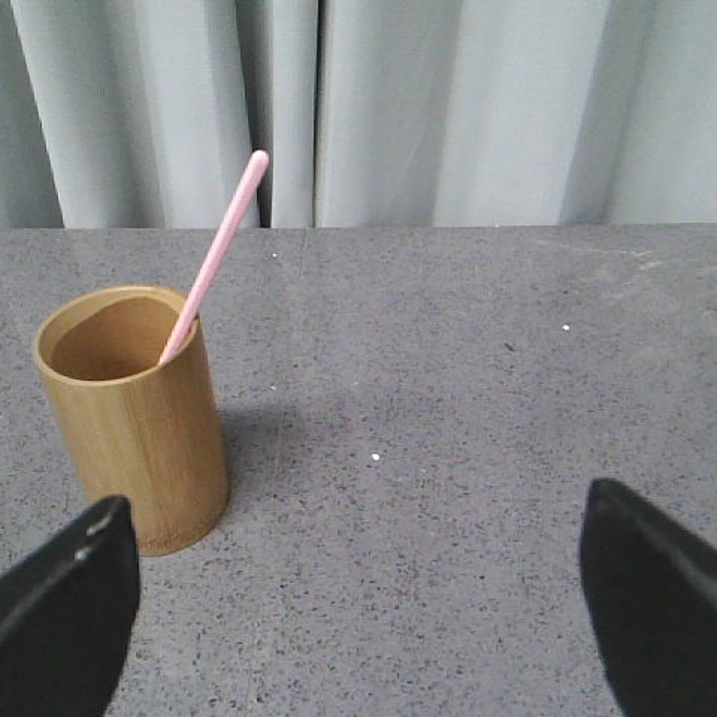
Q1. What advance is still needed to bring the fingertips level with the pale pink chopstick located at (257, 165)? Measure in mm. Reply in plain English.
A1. The gripper's remaining advance to be level with the pale pink chopstick located at (257, 165) is 235 mm.

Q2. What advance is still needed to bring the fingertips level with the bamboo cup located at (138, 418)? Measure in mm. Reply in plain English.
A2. The gripper's remaining advance to be level with the bamboo cup located at (138, 418) is 214 mm.

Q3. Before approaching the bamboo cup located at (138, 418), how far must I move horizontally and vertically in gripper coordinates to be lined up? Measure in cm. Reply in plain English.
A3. The in-plane displacement from the gripper axis to the bamboo cup located at (138, 418) amounts to 10.6 cm left and 8.6 cm down.

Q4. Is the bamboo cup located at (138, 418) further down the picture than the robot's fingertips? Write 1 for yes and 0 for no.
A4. 0.

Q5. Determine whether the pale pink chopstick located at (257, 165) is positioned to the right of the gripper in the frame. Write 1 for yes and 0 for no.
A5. 0

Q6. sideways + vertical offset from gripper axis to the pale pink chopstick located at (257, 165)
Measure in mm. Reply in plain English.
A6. In gripper coordinates, pointing the fingers straight at the pale pink chopstick located at (257, 165) calls for a shift of 47 mm left and 29 mm up.

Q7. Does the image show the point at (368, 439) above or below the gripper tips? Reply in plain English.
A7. The point at (368, 439) appears above the gripper tips in the image.

